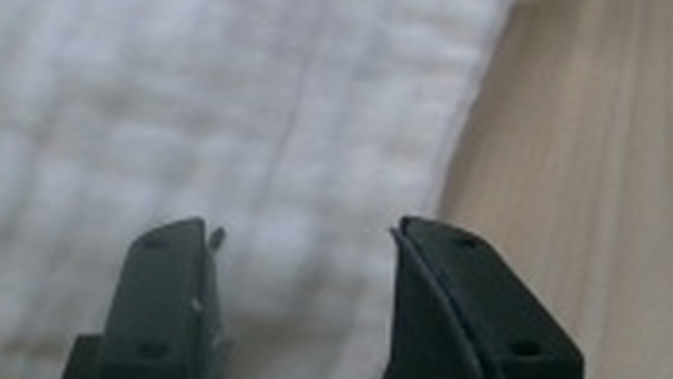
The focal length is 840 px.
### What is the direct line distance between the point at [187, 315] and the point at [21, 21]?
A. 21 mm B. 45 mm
B.

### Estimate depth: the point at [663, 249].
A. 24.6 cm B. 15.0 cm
B.

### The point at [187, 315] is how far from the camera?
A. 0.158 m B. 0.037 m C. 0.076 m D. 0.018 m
C.

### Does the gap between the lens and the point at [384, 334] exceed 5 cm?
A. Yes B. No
A.

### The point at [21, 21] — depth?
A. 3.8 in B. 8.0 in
A.

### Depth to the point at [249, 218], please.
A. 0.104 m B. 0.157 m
A.

